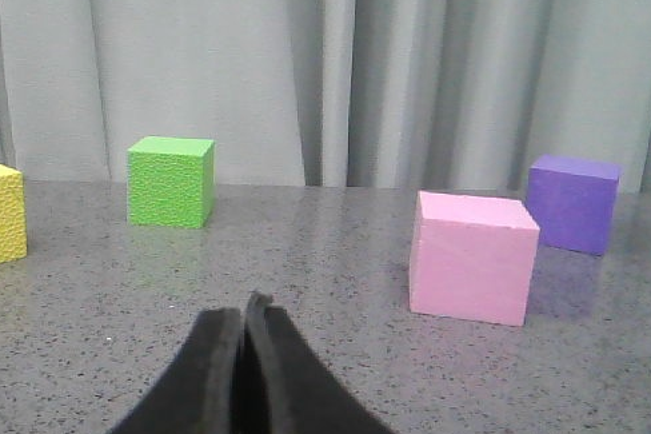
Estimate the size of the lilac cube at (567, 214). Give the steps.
Actual span ≈ 7.1 cm
Opposite edges: (563, 248), (576, 159)
Span in pixels = sqrt((576 - 563)^2 + (248 - 159)^2) = 90 px
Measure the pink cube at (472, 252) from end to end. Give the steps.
Actual span ≈ 7.5 cm
Opposite edges: (464, 317), (480, 198)
Span in pixels = sqrt((480 - 464)^2 + (317 - 198)^2) = 120 px
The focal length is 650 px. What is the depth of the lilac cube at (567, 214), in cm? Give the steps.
Distance = focal length * actual span / span in pixels = 650 * 7.1 / 90 = 51.3 cm
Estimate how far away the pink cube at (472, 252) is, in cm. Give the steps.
Distance = focal length * actual span / span in pixels = 650 * 7.5 / 120 = 40.6 cm
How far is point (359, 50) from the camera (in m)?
0.659
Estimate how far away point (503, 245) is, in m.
0.366
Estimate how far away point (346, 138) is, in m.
0.661
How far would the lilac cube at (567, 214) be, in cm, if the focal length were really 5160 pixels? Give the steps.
Distance = focal length * actual span / span in pixels = 5160 * 7.1 / 90 = 407.1 cm
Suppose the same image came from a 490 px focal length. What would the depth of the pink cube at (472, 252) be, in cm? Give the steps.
Distance = focal length * actual span / span in pixels = 490 * 7.5 / 120 = 30.6 cm
